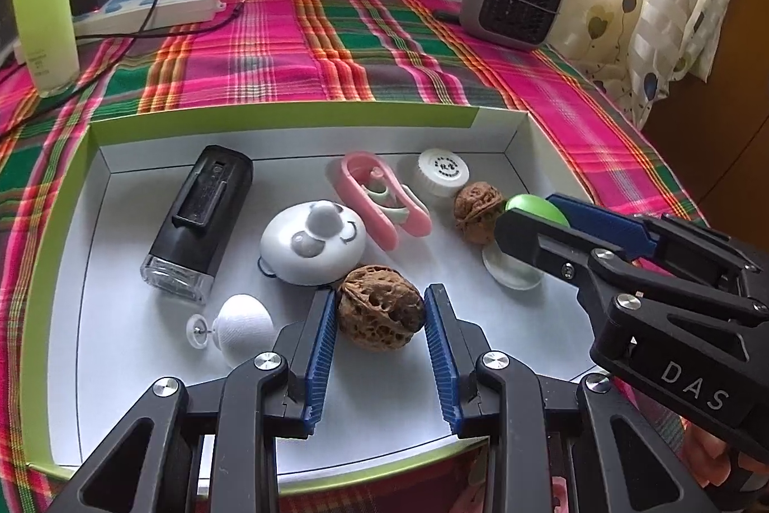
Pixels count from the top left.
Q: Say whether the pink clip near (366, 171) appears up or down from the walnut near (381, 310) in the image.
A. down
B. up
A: B
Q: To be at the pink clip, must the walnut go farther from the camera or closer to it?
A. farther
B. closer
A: A
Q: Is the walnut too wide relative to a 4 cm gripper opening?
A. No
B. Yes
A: A
